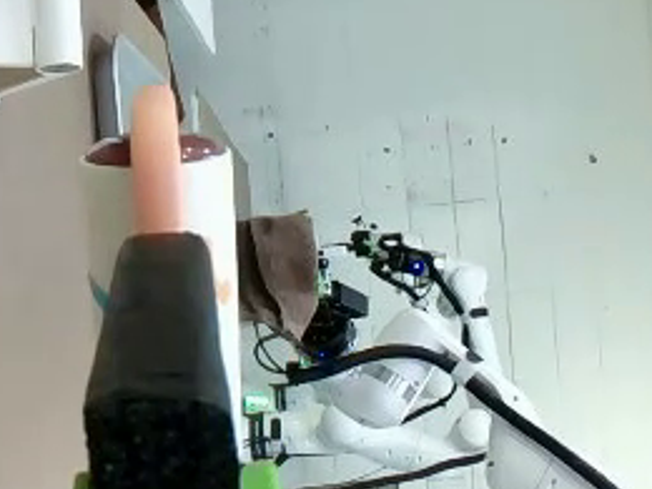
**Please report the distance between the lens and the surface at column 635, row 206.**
4.25 meters.

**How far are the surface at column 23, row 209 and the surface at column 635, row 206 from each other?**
4.02 meters.

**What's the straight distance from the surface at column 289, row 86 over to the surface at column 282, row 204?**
0.58 meters.

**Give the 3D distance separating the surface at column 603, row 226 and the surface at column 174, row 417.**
4.36 meters.

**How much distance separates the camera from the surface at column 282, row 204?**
4.32 meters.

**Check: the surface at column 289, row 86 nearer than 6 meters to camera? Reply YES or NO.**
YES.

